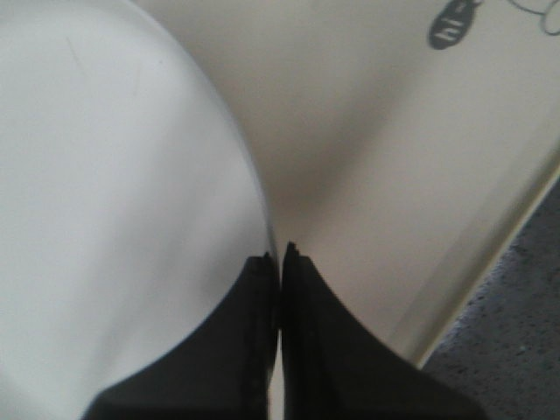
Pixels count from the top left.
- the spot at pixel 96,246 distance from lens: 173mm.
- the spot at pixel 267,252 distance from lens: 143mm.
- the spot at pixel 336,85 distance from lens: 223mm.
